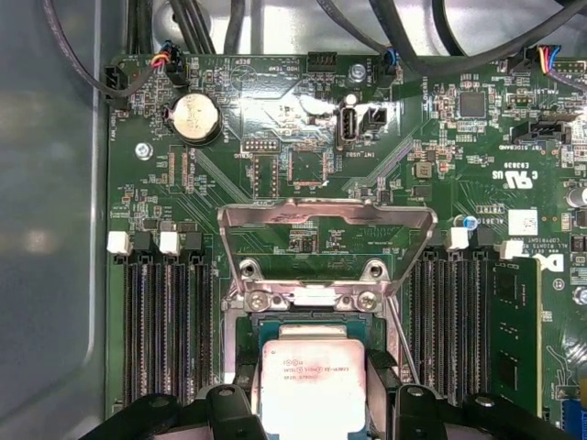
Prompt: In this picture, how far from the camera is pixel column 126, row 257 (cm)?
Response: around 14.9 centimeters

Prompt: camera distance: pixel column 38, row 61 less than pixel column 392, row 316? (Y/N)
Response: Y

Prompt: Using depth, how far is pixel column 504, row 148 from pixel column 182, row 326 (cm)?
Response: around 16.4 centimeters

